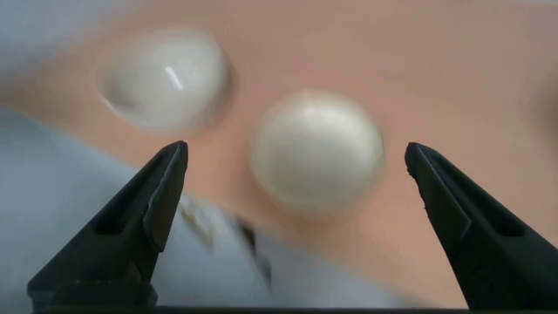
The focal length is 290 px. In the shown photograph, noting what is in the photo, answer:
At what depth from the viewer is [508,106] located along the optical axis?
35.6cm

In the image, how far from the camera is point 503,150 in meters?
0.311

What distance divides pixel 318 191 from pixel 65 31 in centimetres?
55.0

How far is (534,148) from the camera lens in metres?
0.311

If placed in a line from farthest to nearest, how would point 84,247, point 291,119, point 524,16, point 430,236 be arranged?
point 524,16 → point 291,119 → point 430,236 → point 84,247

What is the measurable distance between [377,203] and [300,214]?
0.076 metres

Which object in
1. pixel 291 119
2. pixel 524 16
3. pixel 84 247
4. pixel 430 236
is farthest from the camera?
pixel 524 16

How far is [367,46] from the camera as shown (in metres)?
0.460

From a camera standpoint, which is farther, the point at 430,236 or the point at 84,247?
the point at 430,236

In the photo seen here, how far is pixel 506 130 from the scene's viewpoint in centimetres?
33.0

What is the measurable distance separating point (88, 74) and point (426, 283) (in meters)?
0.530

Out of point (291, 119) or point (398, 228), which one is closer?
point (398, 228)

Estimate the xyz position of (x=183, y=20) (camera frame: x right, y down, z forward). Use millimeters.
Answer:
(-185, -266, 557)

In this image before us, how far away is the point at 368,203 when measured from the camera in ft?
0.911

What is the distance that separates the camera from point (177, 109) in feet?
1.262

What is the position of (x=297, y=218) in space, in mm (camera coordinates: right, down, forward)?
(18, 59, 271)

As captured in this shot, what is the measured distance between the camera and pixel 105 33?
53.9 centimetres

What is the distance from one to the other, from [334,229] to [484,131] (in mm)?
223

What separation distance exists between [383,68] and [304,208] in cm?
26.3

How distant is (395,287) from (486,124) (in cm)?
23.6

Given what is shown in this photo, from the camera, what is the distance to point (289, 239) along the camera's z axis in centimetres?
25.8

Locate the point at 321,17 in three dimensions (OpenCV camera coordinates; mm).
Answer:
(80, -262, 535)

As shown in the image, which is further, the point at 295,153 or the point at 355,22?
the point at 355,22
